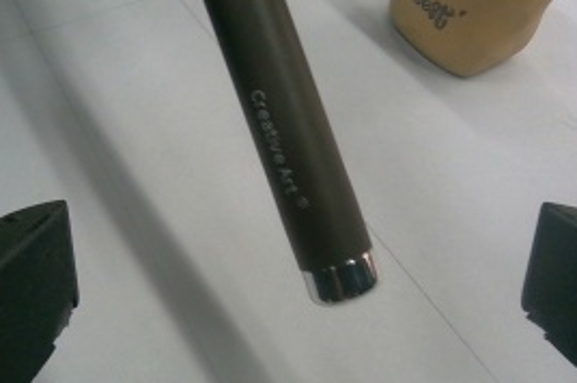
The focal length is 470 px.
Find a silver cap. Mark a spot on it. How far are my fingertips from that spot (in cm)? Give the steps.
Where the fingertips would meet: at (292, 222), depth ≈ 11.2 cm
Silver cap: at (341, 282), depth ≈ 10.5 cm
Ahead = object depth - fingertip depth = 10.5 - 11.2 = -0.7 cm
Right of the fingertips ≈ 1.0 cm
Down from the fingertips ≈ 1.3 cm
Total distance = √(ahead² + right² + down²) = √((-0.7)² + 1.0² + 1.3²) = 1.8 cm
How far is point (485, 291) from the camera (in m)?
0.202
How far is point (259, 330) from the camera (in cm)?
18.8
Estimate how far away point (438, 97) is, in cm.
26.6
